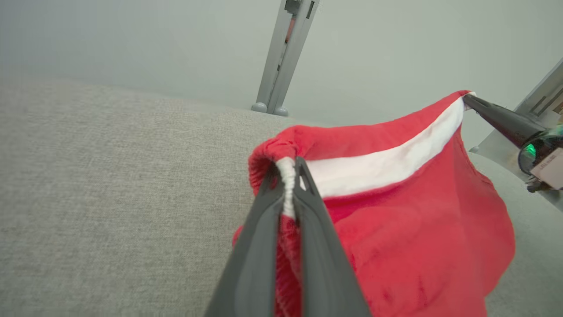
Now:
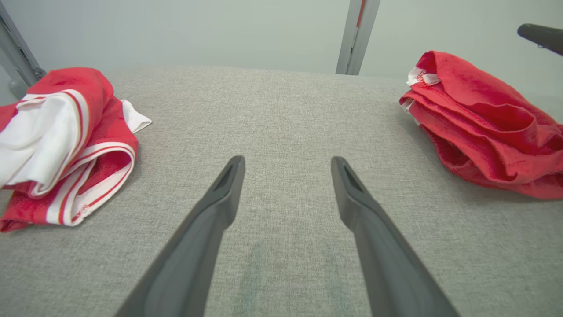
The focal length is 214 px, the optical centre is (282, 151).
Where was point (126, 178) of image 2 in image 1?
out of view
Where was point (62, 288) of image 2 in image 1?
out of view
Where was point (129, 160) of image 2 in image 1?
out of view
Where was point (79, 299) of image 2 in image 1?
out of view
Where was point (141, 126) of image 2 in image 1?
out of view
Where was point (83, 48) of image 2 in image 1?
out of view
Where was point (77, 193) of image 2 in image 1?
out of view
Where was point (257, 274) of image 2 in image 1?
out of view
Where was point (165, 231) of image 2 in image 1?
out of view
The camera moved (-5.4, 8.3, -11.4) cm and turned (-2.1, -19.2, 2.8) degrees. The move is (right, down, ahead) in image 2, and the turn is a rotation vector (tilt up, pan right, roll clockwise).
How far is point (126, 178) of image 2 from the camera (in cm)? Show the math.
In image 1: out of view, so can't triangulate
Estimated depth ≈ 18.0 cm
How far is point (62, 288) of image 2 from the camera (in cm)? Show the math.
In image 1: out of view, so can't triangulate
Estimated depth ≈ 12.3 cm
